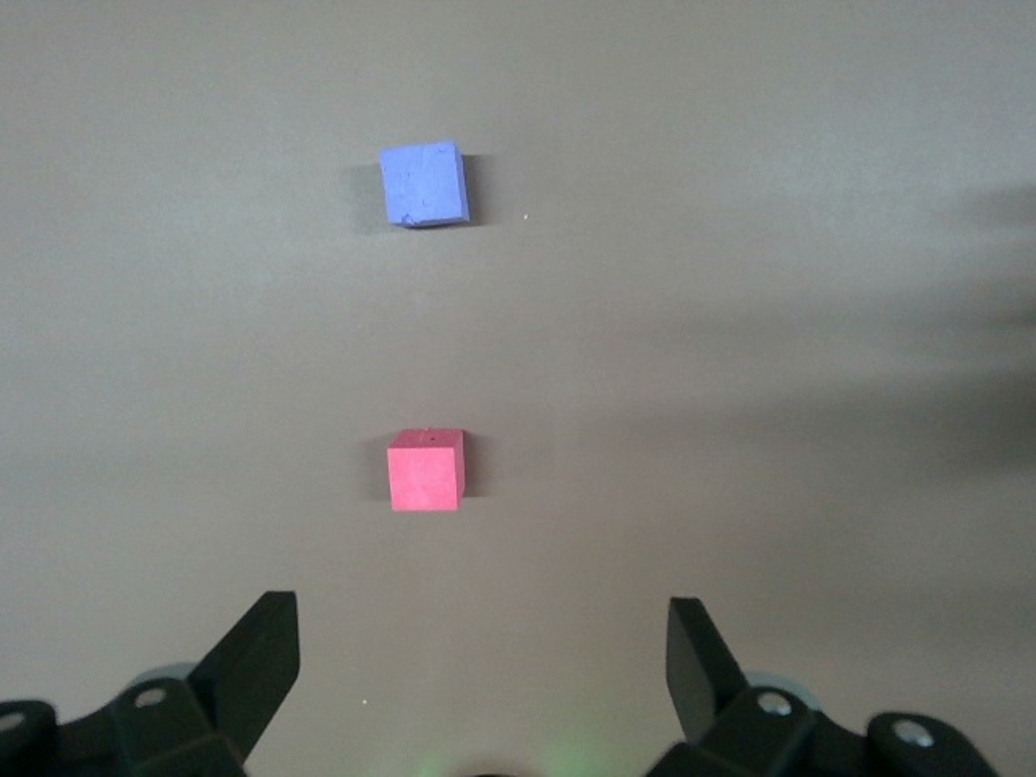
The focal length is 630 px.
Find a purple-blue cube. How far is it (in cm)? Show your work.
Pixel: (426, 195)
Edge pixels: (419, 146), (429, 226)
Size in pixels = sqrt((429 - 419)^2 + (226 - 146)^2) = 81 px
True size: about 6.2 cm
Distance = focal length * true size / size in pixels = 630 * 6.2 / 81 = 48.2 cm
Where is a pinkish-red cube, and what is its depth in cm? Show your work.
Pixel: (426, 457)
Edge pixels: (425, 429), (425, 510)
Size in pixels = 510 - 429 = 81 px
True size: about 7.5 cm
Distance = focal length * true size / size in pixels = 630 * 7.5 / 81 = 58.3 cm
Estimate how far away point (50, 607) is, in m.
0.653
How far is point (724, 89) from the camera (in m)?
0.534
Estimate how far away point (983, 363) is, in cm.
58.0
